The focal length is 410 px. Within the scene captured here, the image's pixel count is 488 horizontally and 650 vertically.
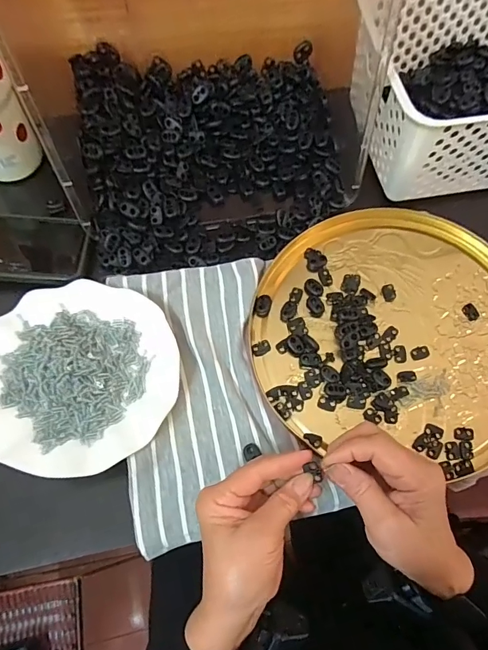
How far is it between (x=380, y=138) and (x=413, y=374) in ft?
0.864

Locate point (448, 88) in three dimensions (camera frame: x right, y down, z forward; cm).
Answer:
(25.1, -27.6, 55.1)

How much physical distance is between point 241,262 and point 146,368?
143mm

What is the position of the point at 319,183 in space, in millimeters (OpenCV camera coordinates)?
(86, -148, 492)

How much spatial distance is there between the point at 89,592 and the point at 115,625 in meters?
0.102

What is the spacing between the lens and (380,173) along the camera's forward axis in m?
0.516

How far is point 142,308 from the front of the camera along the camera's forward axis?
1.382 feet

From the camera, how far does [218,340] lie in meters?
0.426

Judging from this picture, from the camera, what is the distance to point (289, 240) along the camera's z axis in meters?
0.472

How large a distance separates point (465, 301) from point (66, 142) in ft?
1.462

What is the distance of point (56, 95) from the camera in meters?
0.520

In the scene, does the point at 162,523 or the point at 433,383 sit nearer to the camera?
the point at 162,523

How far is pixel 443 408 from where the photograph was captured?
15.10 inches

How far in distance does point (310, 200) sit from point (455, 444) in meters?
0.302

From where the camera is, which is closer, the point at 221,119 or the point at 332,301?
the point at 332,301

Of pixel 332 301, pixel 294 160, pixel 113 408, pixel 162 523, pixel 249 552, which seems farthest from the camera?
pixel 294 160

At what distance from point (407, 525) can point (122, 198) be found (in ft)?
1.327

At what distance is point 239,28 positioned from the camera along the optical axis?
522mm

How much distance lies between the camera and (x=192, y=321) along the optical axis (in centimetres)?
43.2

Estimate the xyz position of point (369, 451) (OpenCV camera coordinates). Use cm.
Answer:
(8.8, 9.0, 27.1)

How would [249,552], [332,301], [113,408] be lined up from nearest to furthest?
1. [249,552]
2. [113,408]
3. [332,301]

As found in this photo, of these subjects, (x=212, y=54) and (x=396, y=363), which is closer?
(x=396, y=363)

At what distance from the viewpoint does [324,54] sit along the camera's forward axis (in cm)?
53.6
